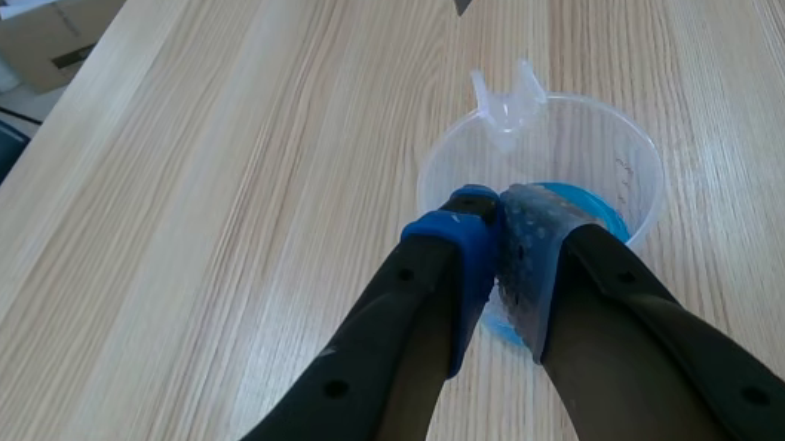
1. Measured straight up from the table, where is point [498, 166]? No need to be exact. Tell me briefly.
Measured up from the table, point [498, 166] is at 0.06 meters.
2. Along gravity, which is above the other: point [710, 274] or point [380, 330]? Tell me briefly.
The one that's higher is point [380, 330].
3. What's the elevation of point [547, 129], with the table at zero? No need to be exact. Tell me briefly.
Measured up from the table, point [547, 129] is at 0.07 meters.
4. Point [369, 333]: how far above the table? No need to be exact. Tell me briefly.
Relative to the table, the height of point [369, 333] is 0.19 meters.
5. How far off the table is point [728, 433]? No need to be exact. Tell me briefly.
Measured up from the table, point [728, 433] is at 0.19 meters.
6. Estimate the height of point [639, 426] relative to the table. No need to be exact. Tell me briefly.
Point [639, 426] is 0.17 meters above the table.
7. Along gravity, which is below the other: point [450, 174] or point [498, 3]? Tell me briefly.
The one that's lower is point [498, 3].
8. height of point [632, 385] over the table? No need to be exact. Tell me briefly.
Point [632, 385] is 0.17 meters above the table.
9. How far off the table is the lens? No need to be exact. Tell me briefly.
The lens's height over the table is 0.26 meters.
